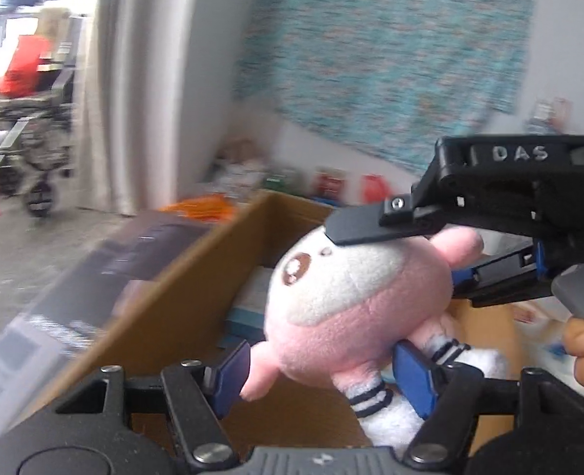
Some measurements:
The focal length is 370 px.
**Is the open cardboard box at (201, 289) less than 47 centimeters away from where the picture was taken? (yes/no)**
Yes.

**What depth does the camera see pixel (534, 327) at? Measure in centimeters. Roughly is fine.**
49 centimeters.

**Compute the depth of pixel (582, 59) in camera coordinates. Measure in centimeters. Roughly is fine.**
128 centimeters.

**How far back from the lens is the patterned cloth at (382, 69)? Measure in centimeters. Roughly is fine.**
165 centimeters.

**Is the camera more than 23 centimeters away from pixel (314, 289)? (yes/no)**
No.

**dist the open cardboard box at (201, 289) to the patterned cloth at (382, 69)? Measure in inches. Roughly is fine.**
66 inches.

